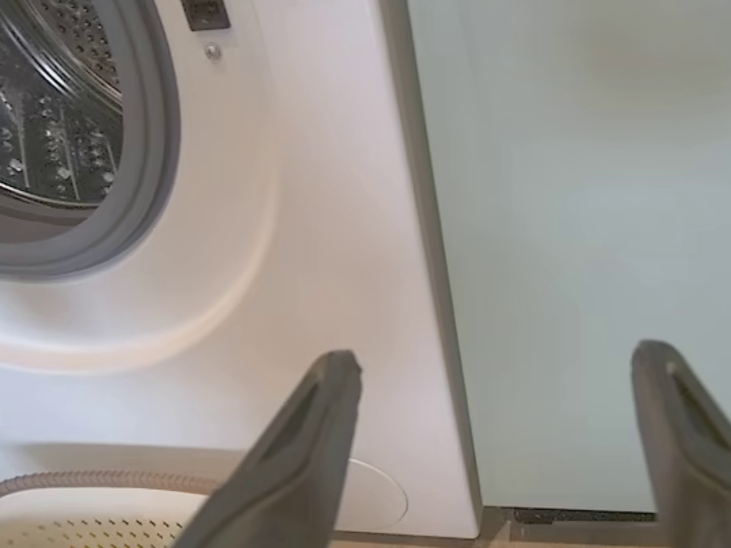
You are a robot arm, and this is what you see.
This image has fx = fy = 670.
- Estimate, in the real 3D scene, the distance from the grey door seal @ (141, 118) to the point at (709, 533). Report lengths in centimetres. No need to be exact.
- distance from the grey door seal @ (141, 118) to the point at (709, 533) is roughly 41 cm
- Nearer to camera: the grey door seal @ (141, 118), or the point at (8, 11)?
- Of the point at (8, 11) and the grey door seal @ (141, 118), the one nearer the lens is the grey door seal @ (141, 118).
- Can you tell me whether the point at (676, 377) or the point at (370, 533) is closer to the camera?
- Between the point at (676, 377) and the point at (370, 533), the one closer to the camera is the point at (676, 377).
